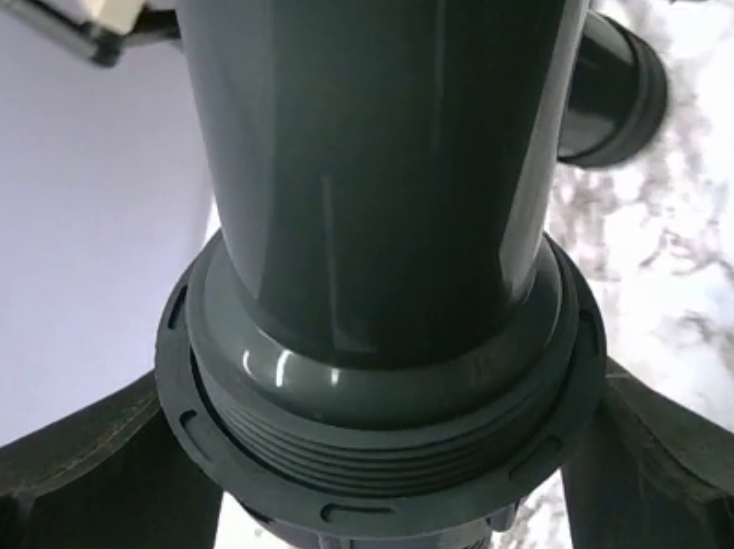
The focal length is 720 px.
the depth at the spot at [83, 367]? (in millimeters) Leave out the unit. 695
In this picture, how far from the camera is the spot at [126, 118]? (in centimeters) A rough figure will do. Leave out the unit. 69
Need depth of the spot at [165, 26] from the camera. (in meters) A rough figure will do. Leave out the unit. 0.53
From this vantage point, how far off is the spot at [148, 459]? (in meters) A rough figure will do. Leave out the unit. 0.10
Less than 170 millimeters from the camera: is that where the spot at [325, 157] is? Yes
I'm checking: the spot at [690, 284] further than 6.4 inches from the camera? Yes
